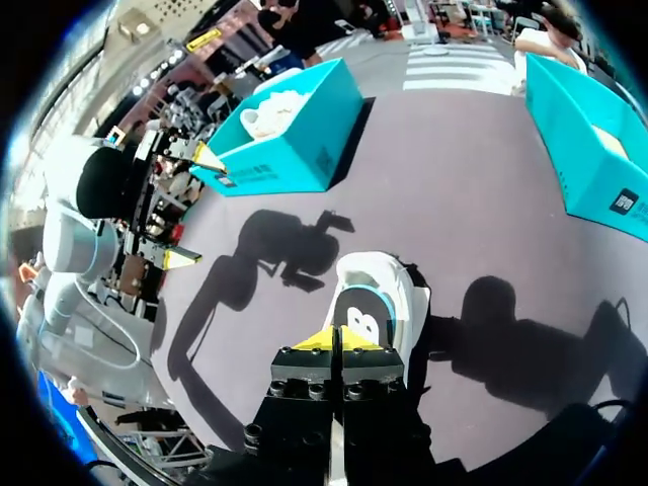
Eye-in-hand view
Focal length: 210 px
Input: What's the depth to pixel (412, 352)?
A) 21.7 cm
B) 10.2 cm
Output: A) 21.7 cm
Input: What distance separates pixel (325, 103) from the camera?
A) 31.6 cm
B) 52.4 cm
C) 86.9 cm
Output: A) 31.6 cm
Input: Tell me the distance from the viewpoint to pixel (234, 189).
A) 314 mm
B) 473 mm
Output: B) 473 mm
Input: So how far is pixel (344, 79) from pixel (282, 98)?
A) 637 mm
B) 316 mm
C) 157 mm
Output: C) 157 mm
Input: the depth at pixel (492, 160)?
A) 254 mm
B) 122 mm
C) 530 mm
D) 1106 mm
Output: A) 254 mm
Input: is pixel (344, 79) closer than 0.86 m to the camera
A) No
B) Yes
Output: B) Yes
